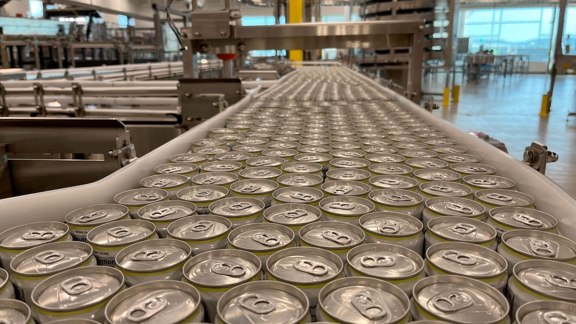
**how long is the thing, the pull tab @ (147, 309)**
2.4 cm

